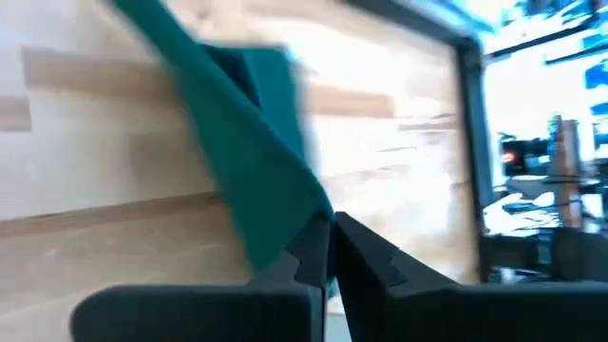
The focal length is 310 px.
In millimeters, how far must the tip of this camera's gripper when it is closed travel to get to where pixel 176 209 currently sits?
138

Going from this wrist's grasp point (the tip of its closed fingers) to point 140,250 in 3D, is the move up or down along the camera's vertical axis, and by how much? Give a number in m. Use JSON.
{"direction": "down", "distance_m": 0.028}

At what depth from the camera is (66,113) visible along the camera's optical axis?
17.1 centimetres

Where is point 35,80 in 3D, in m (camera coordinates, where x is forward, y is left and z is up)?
(0.163, 0.145, 0.050)

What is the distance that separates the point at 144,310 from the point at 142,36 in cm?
21.0

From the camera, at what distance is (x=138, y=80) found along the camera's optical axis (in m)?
0.197

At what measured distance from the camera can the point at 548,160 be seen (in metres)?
1.754

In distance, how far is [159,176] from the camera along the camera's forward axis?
0.659ft

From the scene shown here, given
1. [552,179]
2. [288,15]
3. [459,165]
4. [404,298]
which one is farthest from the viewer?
[552,179]

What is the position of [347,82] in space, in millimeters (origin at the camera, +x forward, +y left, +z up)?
(336, -44, 101)

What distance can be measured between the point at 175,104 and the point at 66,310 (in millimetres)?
136

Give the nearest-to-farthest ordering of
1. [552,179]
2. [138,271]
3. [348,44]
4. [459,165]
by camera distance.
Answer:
[138,271]
[348,44]
[459,165]
[552,179]

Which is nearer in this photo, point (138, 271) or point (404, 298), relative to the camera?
point (404, 298)

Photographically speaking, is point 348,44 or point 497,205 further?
point 497,205

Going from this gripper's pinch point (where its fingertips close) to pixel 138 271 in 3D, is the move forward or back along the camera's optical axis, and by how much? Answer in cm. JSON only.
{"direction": "forward", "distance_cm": 7.9}

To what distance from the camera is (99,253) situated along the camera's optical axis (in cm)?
17.6

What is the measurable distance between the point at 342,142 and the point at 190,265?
0.621ft

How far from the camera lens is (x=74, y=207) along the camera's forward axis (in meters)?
0.170

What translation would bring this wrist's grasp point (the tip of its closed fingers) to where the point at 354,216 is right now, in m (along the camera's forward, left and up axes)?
(0.218, -0.041, -0.025)

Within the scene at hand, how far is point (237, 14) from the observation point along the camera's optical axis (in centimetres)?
25.0

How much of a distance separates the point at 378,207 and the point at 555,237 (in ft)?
1.071

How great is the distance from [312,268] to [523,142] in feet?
8.059

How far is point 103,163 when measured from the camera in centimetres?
18.1

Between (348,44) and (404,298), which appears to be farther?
(348,44)

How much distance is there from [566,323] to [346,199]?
28.5cm

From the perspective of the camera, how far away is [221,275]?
0.224 meters

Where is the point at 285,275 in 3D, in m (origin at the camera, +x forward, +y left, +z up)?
(0.061, 0.004, -0.020)
